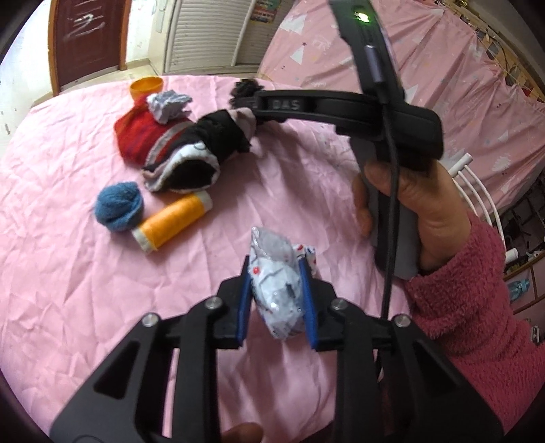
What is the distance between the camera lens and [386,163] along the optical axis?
117 mm

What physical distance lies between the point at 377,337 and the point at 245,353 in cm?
7.6

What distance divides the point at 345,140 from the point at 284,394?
289 mm

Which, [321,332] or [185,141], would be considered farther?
[185,141]

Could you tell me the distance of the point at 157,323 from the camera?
0.063 m

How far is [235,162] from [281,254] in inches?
4.03

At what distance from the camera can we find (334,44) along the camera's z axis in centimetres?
101.3

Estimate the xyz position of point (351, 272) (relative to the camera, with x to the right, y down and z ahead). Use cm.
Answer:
(6.0, 4.5, 15.4)

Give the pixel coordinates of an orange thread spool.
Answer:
(172, 221)

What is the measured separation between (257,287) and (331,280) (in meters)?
0.071

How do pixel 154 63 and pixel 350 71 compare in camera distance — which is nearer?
pixel 350 71

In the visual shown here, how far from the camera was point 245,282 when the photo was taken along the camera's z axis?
3.75 inches

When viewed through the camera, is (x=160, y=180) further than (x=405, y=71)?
No

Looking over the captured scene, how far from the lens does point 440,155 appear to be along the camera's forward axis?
8.6 cm

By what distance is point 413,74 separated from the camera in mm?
838

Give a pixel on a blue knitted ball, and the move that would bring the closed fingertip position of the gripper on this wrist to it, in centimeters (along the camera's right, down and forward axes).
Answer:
[119,206], offset (-8.9, -4.0, -3.5)

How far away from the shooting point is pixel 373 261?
169mm

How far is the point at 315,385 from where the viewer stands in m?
0.099

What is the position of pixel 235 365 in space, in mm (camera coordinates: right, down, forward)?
(-23, 85, 95)
